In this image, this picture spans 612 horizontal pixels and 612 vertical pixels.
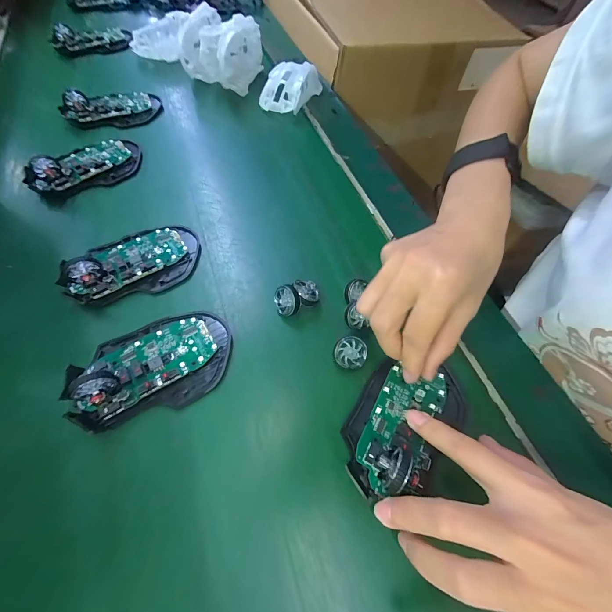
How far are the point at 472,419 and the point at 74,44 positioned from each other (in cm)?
77.3

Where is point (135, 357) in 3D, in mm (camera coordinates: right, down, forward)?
(-130, 39, 233)

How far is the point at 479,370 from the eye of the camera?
0.827 ft

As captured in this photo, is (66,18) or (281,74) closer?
(281,74)

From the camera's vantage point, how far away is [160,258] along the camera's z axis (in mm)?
282

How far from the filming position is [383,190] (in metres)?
0.355

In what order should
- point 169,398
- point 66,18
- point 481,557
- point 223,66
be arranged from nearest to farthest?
point 481,557 < point 169,398 < point 223,66 < point 66,18

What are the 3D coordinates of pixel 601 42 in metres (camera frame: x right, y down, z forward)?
(0.185, -0.165, 0.191)

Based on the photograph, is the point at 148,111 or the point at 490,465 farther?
the point at 148,111

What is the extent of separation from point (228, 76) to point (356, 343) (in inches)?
16.76

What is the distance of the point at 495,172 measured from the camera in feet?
0.784

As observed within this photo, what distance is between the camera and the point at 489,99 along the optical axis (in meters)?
0.318

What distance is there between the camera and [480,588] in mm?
138

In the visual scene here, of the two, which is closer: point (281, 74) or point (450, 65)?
point (281, 74)

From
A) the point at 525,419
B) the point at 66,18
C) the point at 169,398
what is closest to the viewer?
the point at 169,398

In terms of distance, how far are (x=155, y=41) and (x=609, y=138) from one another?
62.2cm

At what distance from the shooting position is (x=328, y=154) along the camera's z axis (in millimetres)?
391

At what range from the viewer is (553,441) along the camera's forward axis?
241 millimetres

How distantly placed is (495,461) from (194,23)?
657 millimetres

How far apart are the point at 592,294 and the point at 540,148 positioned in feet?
0.393

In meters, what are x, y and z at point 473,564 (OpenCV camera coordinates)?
(0.079, 0.123, 0.145)

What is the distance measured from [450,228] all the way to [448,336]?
0.077 metres

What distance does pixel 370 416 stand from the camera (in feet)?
0.725
